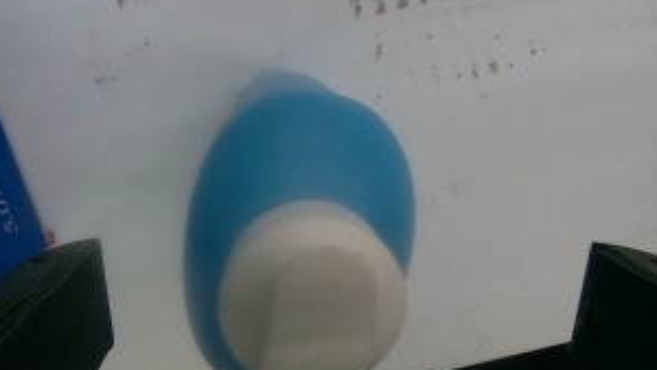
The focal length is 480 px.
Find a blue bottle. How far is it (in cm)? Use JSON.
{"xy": [298, 235], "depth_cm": 7.5}
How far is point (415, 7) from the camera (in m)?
0.243
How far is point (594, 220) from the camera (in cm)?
28.5
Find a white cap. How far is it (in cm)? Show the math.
Pixel: (312, 303)
Endpoints: (220, 295), (406, 295)
Size in pixels = 406 - 220 = 186 px
Actual size: about 3.1 cm
Distance = focal length * actual size / size in pixels = 480 * 3.1 / 186 = 8.0 cm
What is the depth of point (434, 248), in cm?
28.4
